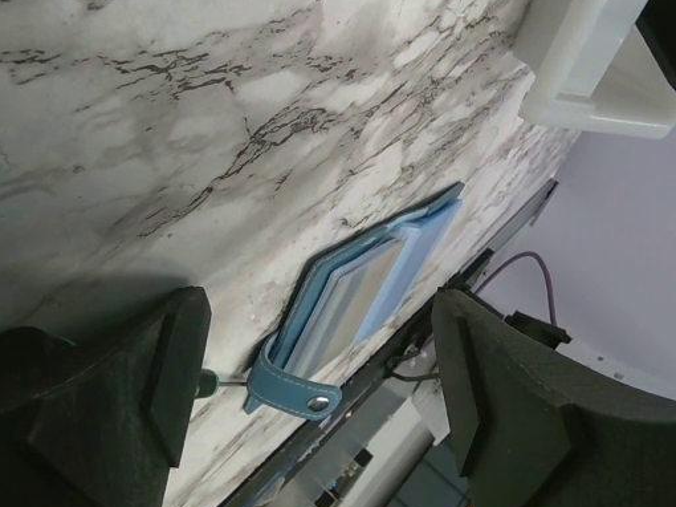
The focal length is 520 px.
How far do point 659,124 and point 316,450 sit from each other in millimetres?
432

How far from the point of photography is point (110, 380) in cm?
9.1

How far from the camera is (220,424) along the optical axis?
0.828ft

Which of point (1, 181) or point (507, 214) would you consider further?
point (507, 214)

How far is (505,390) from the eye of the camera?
0.301 ft

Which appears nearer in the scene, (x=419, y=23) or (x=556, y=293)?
(x=419, y=23)

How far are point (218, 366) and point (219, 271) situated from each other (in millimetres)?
61

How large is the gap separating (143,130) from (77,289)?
4.0cm

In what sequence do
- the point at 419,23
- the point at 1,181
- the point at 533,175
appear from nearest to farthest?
the point at 1,181, the point at 419,23, the point at 533,175

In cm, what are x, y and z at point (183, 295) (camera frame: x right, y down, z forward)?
(-4.0, 1.1, 13.4)

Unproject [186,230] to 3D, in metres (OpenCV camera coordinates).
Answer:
(-0.039, -0.006, 0.132)

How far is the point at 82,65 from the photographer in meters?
0.08

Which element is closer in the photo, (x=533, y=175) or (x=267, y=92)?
(x=267, y=92)

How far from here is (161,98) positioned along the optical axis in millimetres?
99

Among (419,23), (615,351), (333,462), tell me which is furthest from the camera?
(615,351)

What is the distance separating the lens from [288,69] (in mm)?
123

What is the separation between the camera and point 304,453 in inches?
19.41

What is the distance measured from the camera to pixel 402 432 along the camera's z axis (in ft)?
8.91

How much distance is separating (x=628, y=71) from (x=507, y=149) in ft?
0.42

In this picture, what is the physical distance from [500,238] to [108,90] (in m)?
0.67

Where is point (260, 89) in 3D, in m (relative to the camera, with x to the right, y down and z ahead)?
(-0.018, -0.038, 0.120)

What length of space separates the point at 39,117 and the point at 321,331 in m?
0.18

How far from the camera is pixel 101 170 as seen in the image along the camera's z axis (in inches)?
3.88
